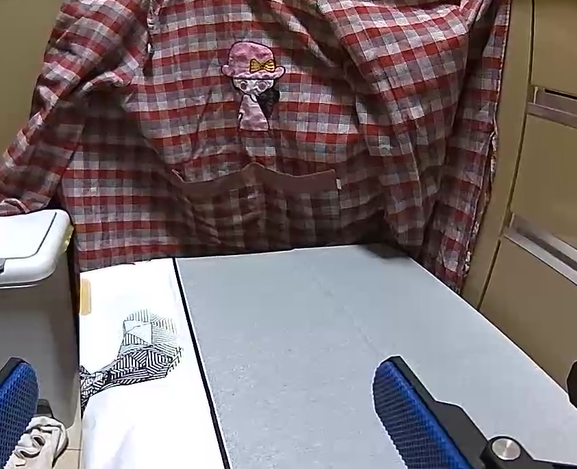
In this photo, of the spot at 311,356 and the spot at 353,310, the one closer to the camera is the spot at 311,356.
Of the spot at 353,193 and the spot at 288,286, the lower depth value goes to the spot at 288,286.
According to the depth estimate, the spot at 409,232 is 66.7 centimetres from the camera.
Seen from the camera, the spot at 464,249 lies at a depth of 61.6 centimetres.
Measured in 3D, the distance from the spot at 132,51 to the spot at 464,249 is 62.0 centimetres.
